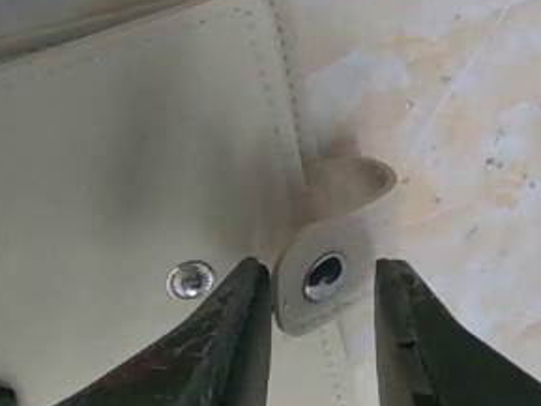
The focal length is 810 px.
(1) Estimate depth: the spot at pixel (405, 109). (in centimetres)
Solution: The camera is 17.3 cm from the spot at pixel (405, 109).
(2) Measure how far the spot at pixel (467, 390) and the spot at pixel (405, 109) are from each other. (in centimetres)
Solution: About 9.8 cm, straight-line.
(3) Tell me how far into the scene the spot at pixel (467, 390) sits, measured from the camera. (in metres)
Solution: The camera is 0.084 m from the spot at pixel (467, 390).
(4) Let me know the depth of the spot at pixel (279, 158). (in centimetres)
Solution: Estimated at 14.7 cm.
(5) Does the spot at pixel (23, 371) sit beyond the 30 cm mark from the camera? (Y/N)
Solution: N
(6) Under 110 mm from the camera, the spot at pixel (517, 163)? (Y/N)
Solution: N
